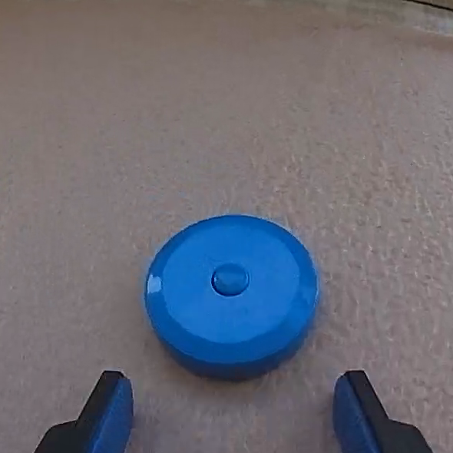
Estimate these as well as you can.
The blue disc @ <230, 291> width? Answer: 5 cm
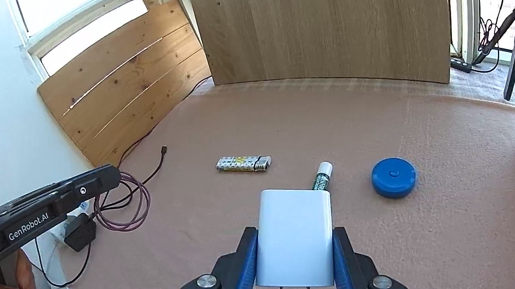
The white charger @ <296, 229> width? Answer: 3 cm
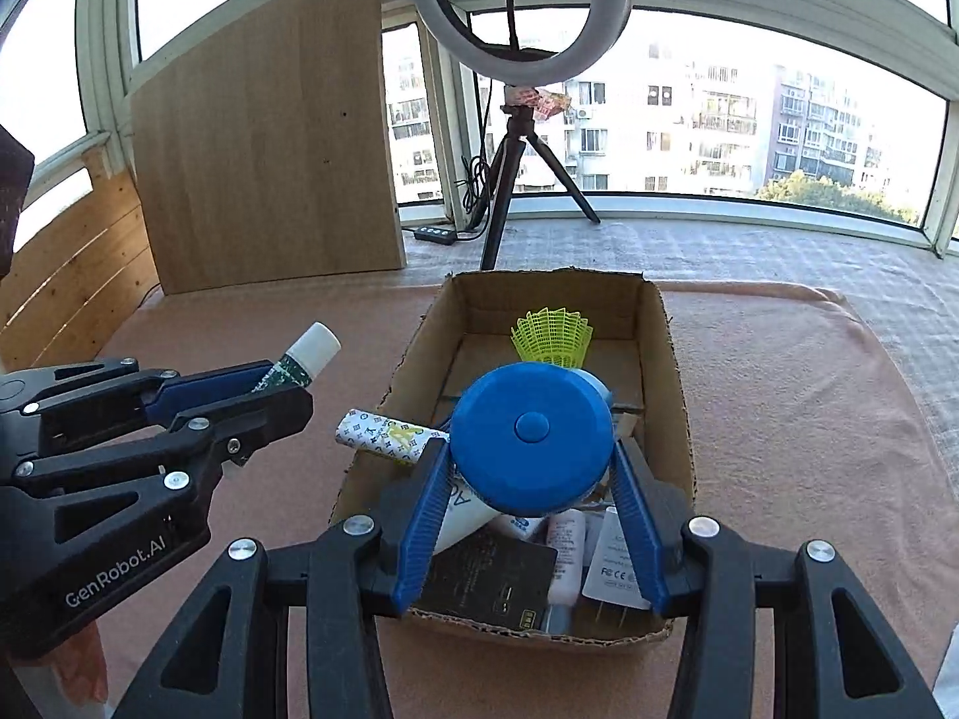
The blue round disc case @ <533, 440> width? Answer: 5 cm
